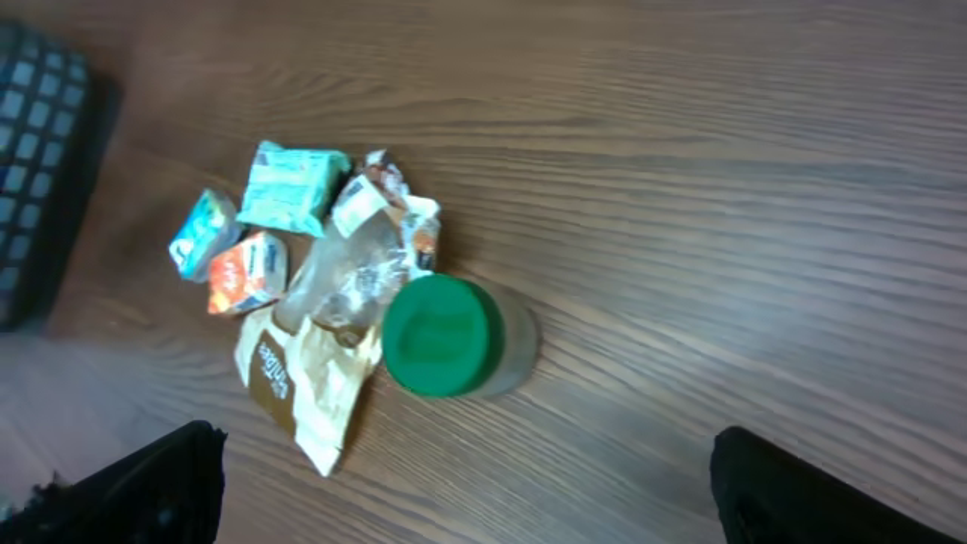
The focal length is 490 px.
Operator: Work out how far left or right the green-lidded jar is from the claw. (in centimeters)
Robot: Left 1.0 centimeters.
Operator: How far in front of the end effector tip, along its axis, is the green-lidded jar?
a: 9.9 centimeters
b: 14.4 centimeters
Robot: b
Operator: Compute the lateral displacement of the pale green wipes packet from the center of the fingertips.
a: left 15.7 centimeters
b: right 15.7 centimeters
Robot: a
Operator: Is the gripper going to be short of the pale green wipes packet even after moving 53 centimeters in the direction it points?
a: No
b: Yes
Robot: a
